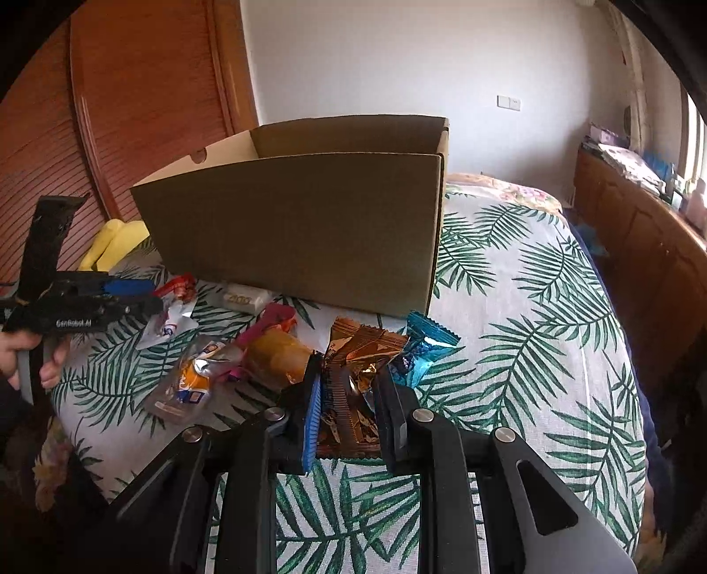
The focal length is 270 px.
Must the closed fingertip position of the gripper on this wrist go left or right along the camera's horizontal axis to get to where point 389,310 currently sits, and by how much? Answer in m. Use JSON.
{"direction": "right", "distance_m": 0.032}

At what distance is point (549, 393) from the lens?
138 millimetres

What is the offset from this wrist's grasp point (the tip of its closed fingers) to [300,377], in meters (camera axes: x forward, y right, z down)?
(0.013, -0.026, 0.009)

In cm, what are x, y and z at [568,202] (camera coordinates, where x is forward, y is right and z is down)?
(146.1, 168.8, -69.5)

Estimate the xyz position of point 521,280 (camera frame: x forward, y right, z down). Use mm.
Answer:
(224, 170, -13)

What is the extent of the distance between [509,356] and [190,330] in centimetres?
26.6

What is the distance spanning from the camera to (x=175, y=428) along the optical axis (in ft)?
0.477

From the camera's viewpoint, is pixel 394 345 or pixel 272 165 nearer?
pixel 394 345

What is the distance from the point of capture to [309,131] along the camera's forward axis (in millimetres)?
348

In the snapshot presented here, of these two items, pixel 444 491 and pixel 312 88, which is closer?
pixel 444 491

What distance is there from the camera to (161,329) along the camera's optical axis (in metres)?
0.205

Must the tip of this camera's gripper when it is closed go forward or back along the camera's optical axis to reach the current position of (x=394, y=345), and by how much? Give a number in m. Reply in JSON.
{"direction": "back", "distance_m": 0.023}

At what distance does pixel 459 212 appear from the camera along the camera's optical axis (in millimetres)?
329

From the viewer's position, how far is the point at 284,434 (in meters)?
0.073

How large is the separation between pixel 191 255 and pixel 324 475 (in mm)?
237

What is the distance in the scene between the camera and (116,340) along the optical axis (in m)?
0.215

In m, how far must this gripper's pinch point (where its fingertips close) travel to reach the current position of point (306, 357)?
0.033

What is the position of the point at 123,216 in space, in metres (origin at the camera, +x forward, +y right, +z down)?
(0.680, -0.776, -0.268)

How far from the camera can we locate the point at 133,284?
231 mm

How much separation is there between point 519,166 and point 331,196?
2125mm

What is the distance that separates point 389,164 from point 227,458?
0.143m

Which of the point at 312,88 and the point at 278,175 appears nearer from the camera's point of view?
the point at 278,175

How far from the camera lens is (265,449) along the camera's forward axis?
2.49 inches

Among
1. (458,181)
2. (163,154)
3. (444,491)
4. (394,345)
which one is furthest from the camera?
(458,181)

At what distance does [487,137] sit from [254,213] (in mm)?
2027

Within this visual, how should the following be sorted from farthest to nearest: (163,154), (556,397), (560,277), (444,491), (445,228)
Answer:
(163,154), (445,228), (560,277), (556,397), (444,491)

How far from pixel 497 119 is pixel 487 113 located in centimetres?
8.4
